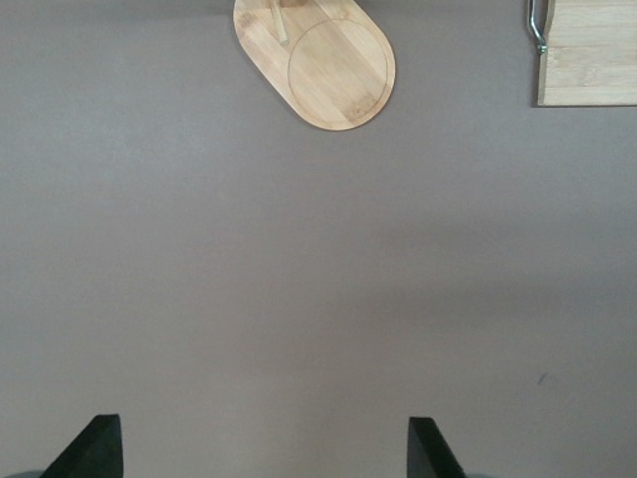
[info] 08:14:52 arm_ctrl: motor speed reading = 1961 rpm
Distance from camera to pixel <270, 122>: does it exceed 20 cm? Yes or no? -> yes
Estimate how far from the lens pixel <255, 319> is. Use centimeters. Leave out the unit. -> 63.8
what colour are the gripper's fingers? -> the gripper's fingers are black.
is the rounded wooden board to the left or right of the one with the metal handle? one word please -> left
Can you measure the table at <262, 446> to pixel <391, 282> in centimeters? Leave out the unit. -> 28.9
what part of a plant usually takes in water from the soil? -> the roots usually take in water from the soil.
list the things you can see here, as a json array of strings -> ["rounded wooden board", "wooden board with metal handle", "grey surface", "gripper fingers"]
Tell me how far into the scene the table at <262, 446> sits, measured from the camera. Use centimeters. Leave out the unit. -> 66.1
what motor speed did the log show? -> the log showed a motor speed of 1961 rpm.
